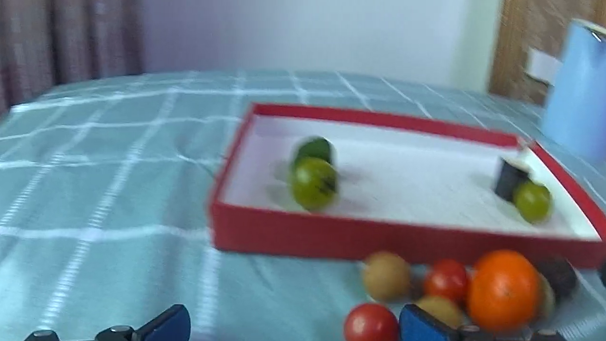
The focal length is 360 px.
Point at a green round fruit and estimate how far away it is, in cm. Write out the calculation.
Pixel: (313, 178)
Edge pixels: (290, 184), (337, 184)
Apparent size = 337 - 290 = 47 px
Physical size ≈ 3.1 cm
Distance from the camera = focal length · physical size / apparent size = 360 · 3.1 / 47 = 23.7 cm
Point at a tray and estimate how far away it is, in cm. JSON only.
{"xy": [416, 180], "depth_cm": 29.9}
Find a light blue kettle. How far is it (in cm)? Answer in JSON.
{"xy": [585, 96], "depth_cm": 41.2}
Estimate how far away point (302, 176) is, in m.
0.232
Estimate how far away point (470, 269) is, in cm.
20.7
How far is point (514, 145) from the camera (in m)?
0.350
